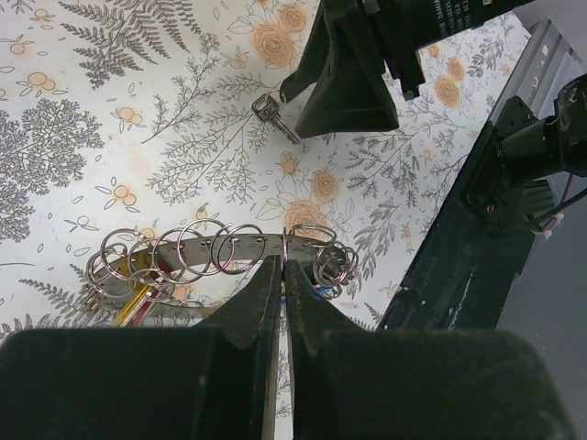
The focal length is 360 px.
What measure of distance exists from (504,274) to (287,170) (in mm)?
278

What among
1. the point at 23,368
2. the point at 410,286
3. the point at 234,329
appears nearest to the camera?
the point at 23,368

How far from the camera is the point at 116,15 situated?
27.9 centimetres

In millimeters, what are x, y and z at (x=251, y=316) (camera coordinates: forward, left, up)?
(87, 8, -22)

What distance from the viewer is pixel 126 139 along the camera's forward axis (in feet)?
0.861

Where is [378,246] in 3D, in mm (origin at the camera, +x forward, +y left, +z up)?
(335, -86, -21)

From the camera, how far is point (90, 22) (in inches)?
10.61

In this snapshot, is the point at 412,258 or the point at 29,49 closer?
the point at 29,49

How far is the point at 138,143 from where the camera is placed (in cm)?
26.6

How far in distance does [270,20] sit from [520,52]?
390mm

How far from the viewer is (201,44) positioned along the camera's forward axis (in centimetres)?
30.4

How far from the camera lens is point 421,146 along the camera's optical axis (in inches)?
15.18

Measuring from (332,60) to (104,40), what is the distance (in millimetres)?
182

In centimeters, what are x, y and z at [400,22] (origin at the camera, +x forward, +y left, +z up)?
(19.3, -6.2, 10.9)

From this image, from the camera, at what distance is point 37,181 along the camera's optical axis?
0.767ft

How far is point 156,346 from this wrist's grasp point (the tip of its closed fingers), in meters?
0.116

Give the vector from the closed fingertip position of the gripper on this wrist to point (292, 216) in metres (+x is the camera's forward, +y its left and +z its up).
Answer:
(0.156, -0.006, 0.024)

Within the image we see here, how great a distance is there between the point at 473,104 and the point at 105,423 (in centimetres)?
50.5

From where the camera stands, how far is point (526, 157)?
39.6 centimetres

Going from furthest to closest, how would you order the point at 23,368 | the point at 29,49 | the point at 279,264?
1. the point at 29,49
2. the point at 279,264
3. the point at 23,368

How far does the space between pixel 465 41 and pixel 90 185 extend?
471 mm

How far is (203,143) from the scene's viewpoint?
0.286m

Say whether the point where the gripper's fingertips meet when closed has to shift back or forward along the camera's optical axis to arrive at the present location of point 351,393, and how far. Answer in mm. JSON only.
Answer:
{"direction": "back", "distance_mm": 115}

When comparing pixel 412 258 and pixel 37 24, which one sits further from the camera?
pixel 412 258

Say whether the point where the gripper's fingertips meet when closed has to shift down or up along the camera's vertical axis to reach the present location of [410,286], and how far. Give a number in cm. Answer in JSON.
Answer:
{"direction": "down", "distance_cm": 4.2}

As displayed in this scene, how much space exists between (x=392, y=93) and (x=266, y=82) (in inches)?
5.74

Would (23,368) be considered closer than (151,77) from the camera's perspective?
Yes
